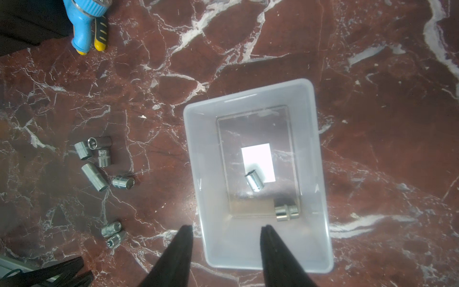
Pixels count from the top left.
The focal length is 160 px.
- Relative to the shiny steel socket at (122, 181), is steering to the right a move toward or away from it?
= away from
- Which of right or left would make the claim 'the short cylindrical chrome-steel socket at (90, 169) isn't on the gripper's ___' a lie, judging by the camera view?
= left
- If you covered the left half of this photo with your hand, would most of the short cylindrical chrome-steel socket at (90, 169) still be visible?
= no
